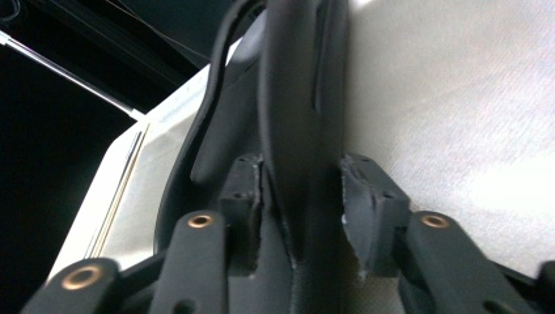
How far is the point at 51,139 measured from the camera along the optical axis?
1222 mm

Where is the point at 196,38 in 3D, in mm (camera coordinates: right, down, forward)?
(-441, -653, 1565)

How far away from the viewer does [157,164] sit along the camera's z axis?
28.9cm

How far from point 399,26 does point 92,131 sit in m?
1.530

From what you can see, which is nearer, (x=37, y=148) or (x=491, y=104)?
(x=491, y=104)

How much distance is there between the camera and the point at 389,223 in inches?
2.69

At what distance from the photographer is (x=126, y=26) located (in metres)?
1.386

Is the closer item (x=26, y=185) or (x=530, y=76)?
(x=530, y=76)

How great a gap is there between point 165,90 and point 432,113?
5.194 ft

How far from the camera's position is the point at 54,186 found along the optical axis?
118.7 centimetres

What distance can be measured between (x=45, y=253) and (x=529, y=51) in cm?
148.0

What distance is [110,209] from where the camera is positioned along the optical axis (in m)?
0.326

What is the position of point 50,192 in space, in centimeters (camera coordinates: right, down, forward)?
(-94.1, 15.1, 117.2)

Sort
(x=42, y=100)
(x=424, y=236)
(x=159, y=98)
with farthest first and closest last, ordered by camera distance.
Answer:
(x=159, y=98), (x=42, y=100), (x=424, y=236)

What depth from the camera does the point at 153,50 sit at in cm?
147.0

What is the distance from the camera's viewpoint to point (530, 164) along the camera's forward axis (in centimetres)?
8.6

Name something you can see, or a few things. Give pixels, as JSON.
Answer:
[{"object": "slipper", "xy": [295, 98]}]

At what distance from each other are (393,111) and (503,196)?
2.19 inches
